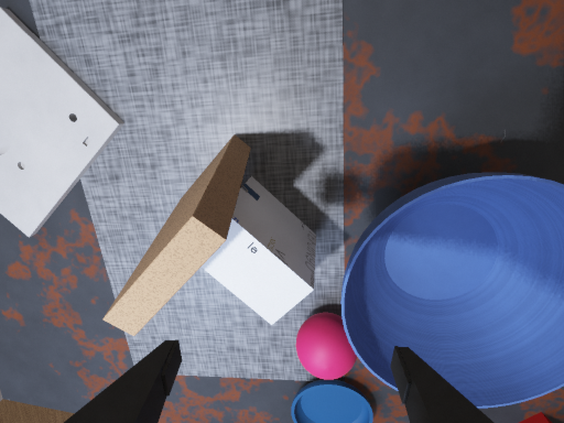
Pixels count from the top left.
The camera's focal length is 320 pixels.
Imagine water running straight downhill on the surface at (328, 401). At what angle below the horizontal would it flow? 0 deg.
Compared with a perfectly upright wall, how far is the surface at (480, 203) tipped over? 44 deg.
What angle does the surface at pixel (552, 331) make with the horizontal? 68 deg.
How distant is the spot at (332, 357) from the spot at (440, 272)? 14 cm.
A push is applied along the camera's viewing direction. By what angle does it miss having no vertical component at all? 69 deg.
